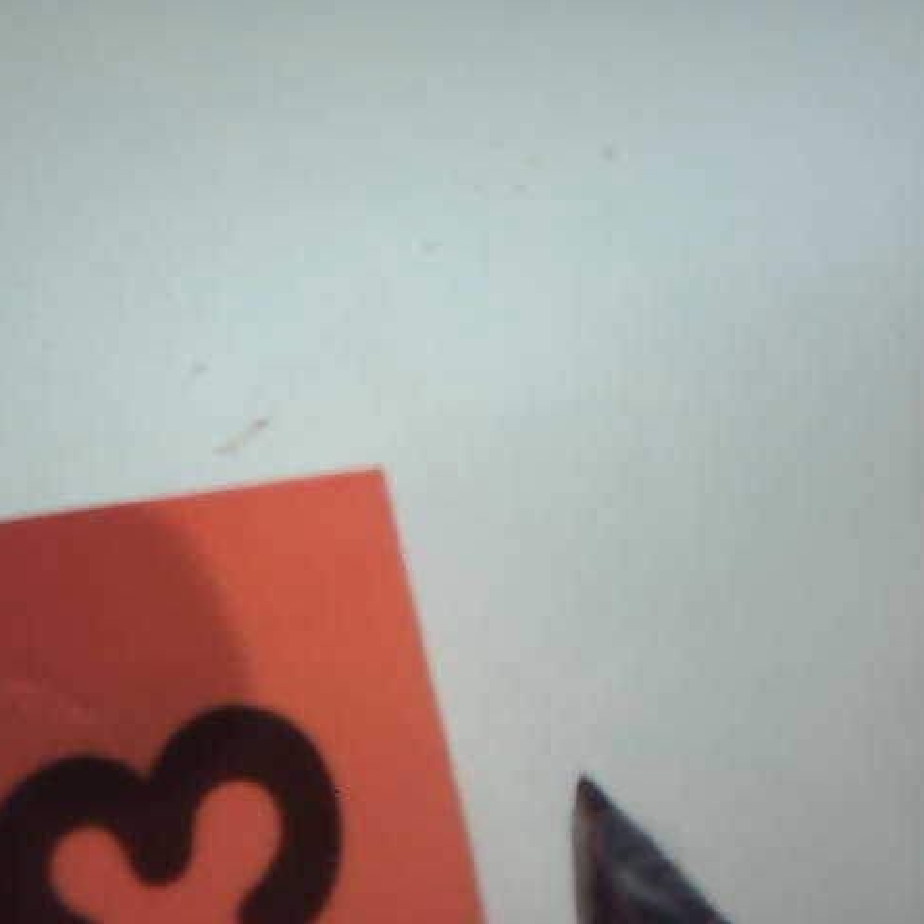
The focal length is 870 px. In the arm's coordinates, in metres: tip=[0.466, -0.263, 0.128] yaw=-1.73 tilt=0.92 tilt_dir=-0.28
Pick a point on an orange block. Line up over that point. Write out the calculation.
Orange block: at (156, 711)
Spot straight below the gripper: (265, 814)
Error right in the image ≈ -0.012 m
Error up in the image ≈ 0.008 m
Image right, in the arm's axes = (cos(yaw), sin(yaw)) = (cos(-1.73), sin(-1.73)) = (-0.159, -0.987)
Image up, in the arm's axes = (-sin(yaw), cos(yaw)) = (0.987, -0.159)
Move = error right · image right + error up · image up = -0.012 · (-0.159, -0.987) + 0.008 · (0.987, -0.159) = (0.010, 0.011) m
New position = tip + move = (0.466, -0.263) + (0.010, 0.011) = (0.476, -0.252) m
Distance to move = √(0.010² + 0.011²) = 0.015 m
Lined up before the move (within 0.02 m)? 0.015 < 0.02, so yes
